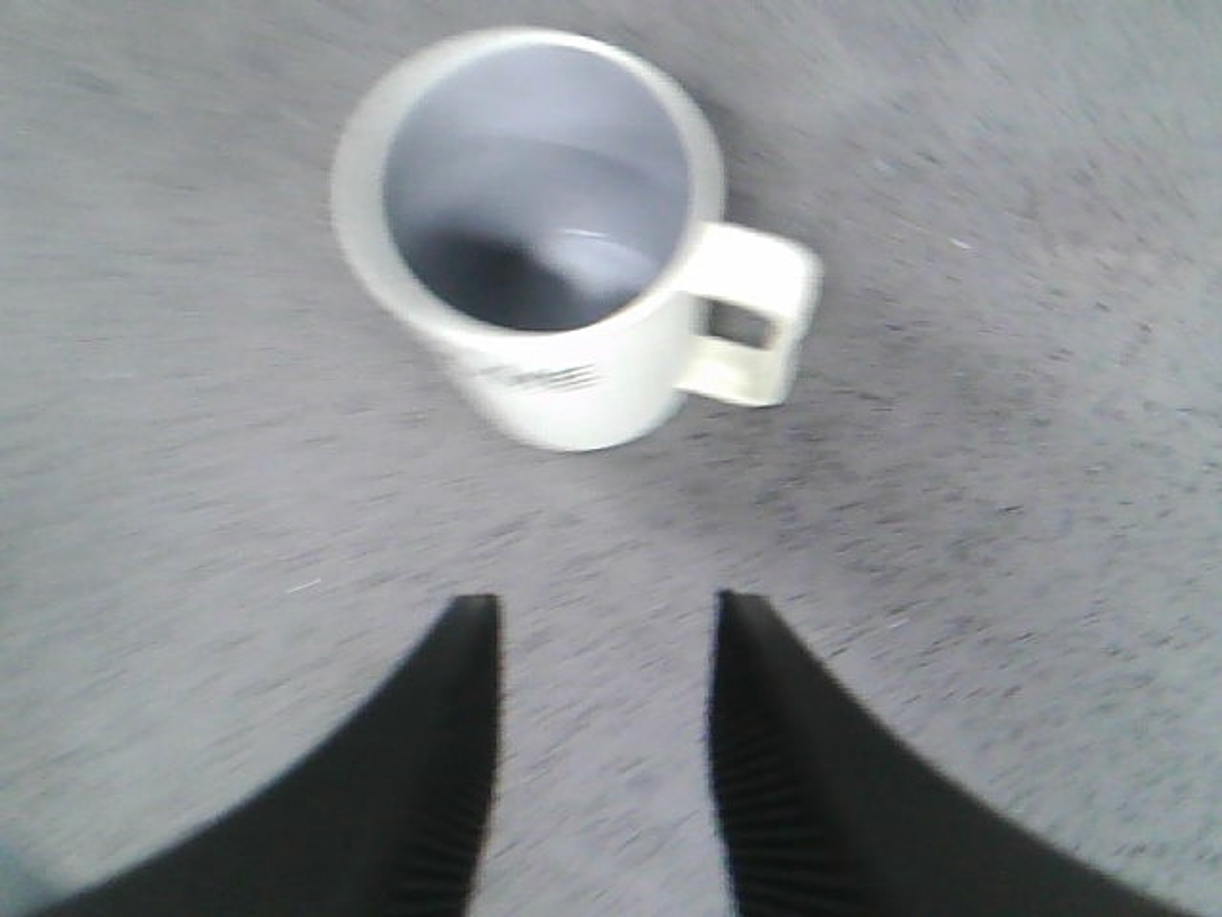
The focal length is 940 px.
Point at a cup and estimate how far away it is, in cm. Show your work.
Location: (527, 180)
Endpoints: (407, 61), (715, 398)
Span in the image = sqrt((715 - 407)^2 + (398 - 61)^2) = 457 px
Physical span: about 13.0 cm
Depth = focal length * physical span / span in the image = 940 * 13.0 / 457 = 26.7 cm
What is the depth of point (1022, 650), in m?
0.275
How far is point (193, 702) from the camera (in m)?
0.289
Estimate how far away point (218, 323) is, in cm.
32.3
